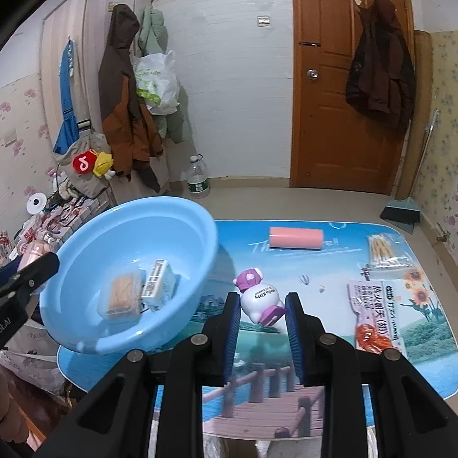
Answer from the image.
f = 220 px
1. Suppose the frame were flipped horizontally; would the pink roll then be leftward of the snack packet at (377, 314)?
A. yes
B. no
B.
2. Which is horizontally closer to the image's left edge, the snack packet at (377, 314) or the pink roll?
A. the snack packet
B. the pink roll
B.
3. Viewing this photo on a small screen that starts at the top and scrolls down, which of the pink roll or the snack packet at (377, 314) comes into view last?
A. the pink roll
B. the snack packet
B.
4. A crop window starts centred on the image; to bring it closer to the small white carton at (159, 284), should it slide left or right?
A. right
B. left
B.
